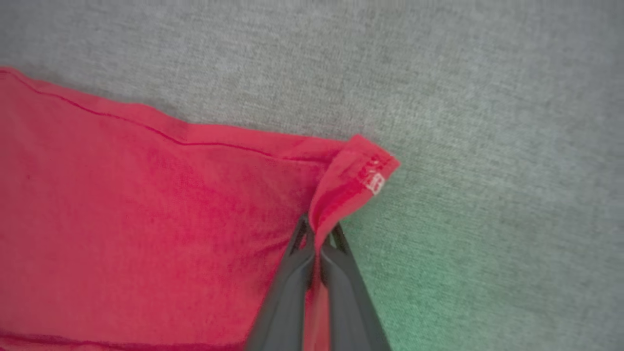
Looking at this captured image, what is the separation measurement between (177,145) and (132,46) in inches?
2.35

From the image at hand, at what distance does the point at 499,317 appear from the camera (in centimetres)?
9.7

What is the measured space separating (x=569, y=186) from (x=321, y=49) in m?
0.12

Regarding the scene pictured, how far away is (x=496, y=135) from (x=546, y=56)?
0.04m

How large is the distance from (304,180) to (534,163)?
9.3cm

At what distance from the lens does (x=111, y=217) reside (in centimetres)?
10.9

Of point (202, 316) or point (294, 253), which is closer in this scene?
point (294, 253)

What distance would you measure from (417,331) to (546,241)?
0.06 meters

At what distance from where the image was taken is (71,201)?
11.0 cm

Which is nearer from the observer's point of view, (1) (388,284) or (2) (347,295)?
(2) (347,295)

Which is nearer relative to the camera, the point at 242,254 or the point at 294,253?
the point at 294,253

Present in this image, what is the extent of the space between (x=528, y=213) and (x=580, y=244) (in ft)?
0.08

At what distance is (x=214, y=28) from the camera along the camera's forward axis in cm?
11.0

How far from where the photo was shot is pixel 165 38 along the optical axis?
0.369 ft

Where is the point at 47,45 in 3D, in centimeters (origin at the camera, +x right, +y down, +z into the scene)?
(-14.4, -8.1, 12.2)

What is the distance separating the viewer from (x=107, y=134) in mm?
108

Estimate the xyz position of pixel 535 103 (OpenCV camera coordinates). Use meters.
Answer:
(0.091, -0.037, 0.094)

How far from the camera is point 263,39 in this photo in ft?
0.35

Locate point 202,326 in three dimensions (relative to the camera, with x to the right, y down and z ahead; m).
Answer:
(-0.049, 0.059, 0.106)

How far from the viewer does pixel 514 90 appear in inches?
3.75

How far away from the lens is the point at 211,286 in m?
0.10
